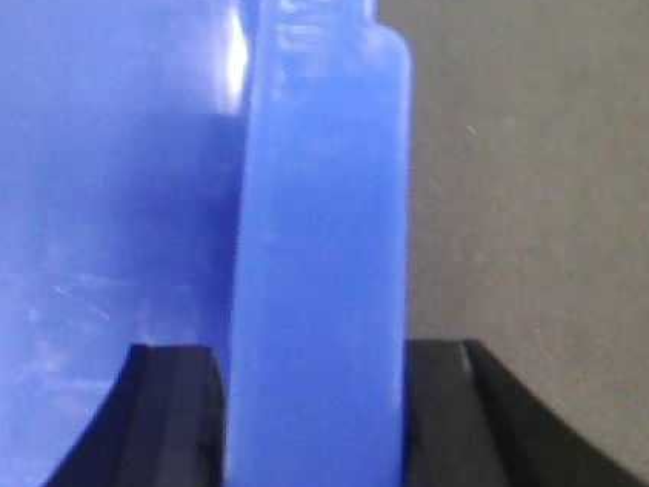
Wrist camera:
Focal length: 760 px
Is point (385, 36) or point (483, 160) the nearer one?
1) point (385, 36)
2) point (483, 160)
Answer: 1
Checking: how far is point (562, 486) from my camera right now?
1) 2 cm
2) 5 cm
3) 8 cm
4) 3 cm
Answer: 3
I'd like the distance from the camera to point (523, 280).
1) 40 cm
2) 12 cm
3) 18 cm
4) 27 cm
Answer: 1
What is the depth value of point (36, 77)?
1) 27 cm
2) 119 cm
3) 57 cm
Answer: 1
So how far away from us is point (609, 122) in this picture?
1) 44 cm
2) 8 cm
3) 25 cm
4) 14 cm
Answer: 1
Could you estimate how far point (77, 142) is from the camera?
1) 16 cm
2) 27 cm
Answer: 2
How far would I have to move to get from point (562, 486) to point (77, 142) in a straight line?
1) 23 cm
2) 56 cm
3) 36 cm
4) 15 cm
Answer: 1
